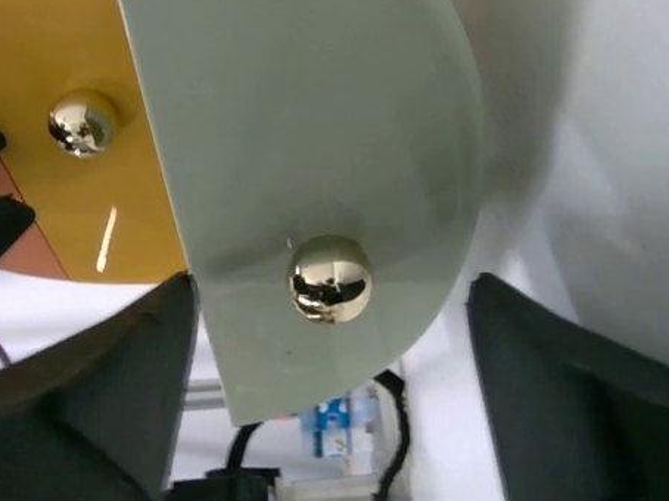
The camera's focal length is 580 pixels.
Distance from the fingertips to the small chrome knob at (330, 270): 0.5 centimeters.
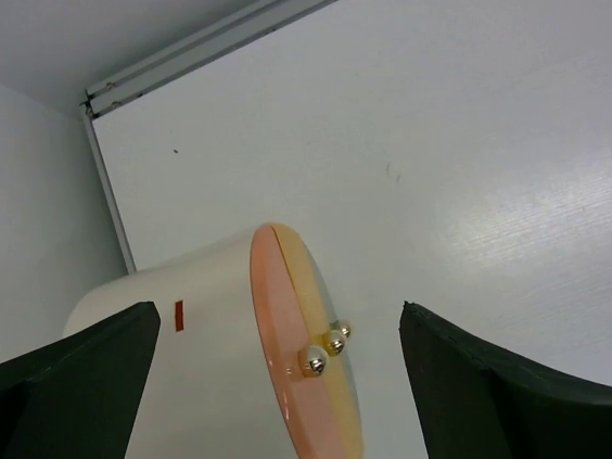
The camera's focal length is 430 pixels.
Distance from the fingertips to the small chrome knob at (313, 356): 14.8 centimeters.
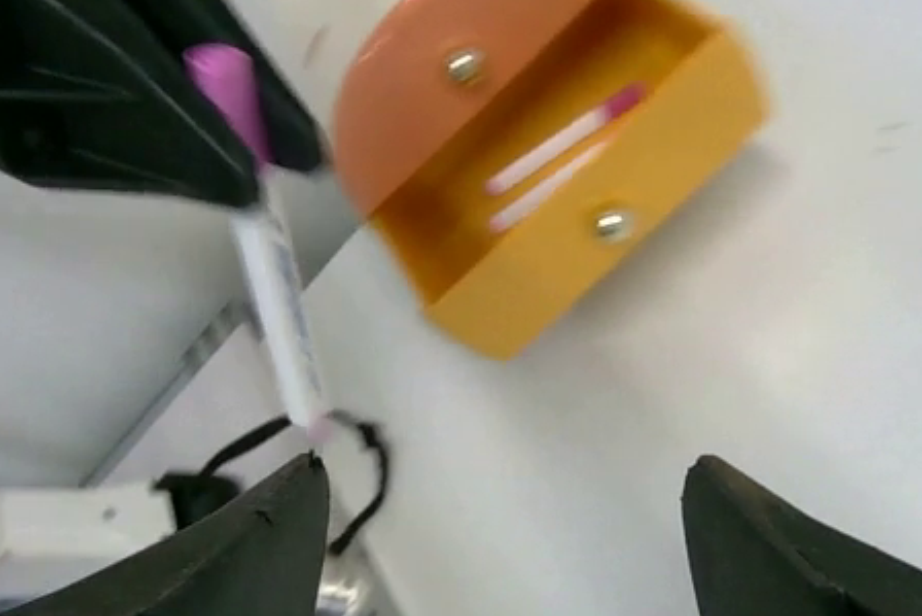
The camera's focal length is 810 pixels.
Distance from the fingertips to the pink cap at (221, 66): 11.5 centimeters.
